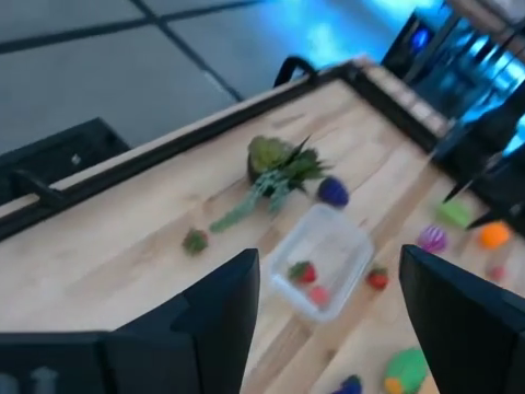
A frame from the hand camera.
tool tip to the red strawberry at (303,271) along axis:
37.3 centimeters
